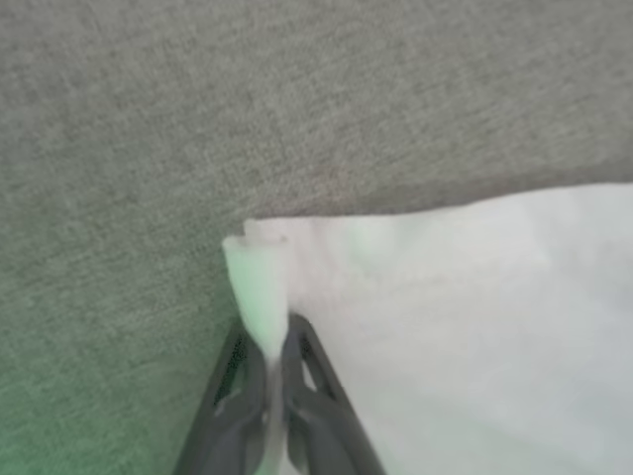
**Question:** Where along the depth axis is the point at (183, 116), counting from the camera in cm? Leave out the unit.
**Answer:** 11.3

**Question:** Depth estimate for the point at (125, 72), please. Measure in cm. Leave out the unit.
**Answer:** 11.0

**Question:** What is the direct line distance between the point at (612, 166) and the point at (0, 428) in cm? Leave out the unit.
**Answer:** 17.2

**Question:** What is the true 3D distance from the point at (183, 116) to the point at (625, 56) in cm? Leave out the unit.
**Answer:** 13.1

